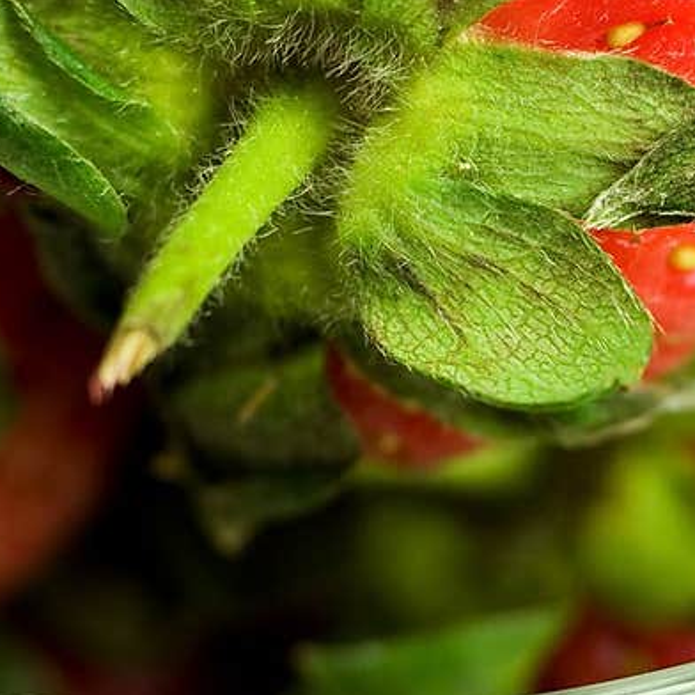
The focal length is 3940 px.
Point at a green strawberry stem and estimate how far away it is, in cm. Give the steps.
Location: (222, 226)
Edges: (96, 394), (325, 85)
Size in the image = sqrt((325 - 96)**2 + (394 - 85)**2) = 385 px
Physical size ~ 1.3 cm
Depth = focal length * physical size / size in the image = 3940 * 1.3 / 385 = 13.3 cm
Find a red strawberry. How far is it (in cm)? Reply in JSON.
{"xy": [359, 43], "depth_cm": 13.5}
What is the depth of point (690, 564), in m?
0.16
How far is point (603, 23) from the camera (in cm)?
13.9
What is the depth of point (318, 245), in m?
0.14
